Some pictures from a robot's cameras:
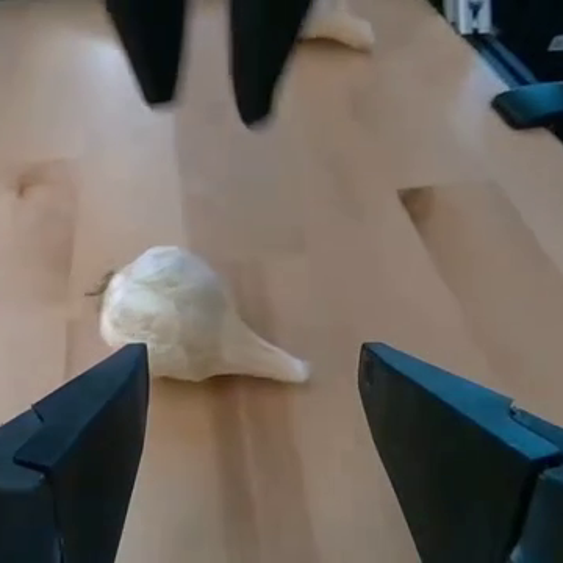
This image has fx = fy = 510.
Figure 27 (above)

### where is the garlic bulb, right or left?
left

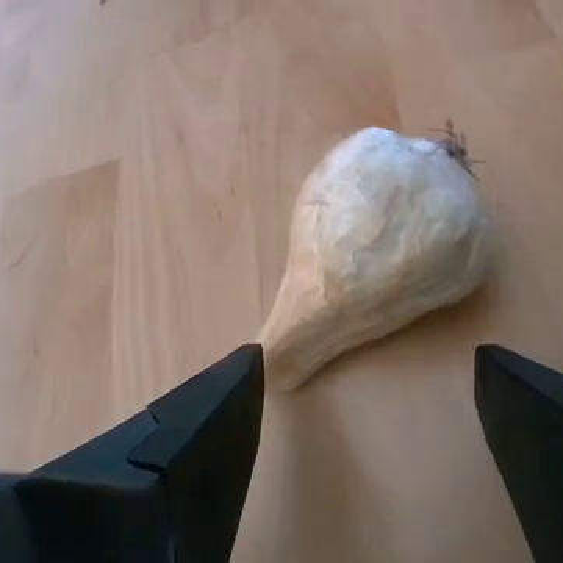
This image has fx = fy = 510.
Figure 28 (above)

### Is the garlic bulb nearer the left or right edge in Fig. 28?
right

